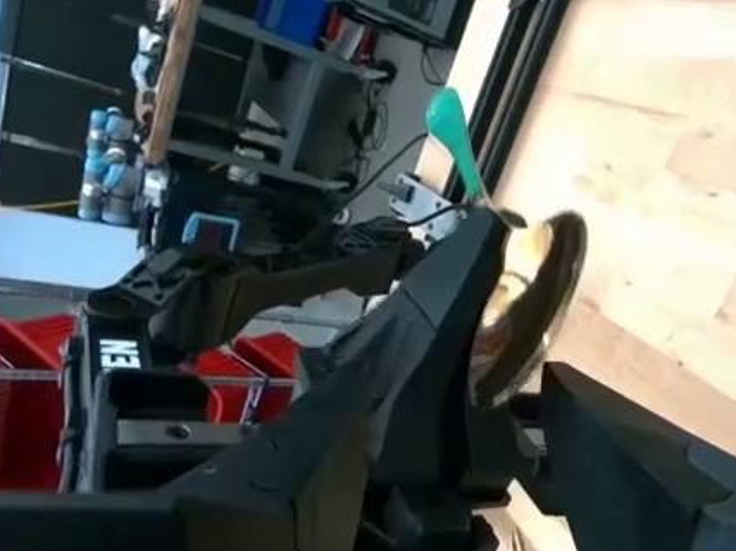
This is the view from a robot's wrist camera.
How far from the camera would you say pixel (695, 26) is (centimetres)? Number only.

45.8

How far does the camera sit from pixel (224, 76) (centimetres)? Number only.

351.9

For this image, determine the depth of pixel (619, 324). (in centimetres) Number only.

48.5

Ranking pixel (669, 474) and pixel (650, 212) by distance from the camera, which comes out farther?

pixel (650, 212)

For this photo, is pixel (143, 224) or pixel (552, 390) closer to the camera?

pixel (552, 390)

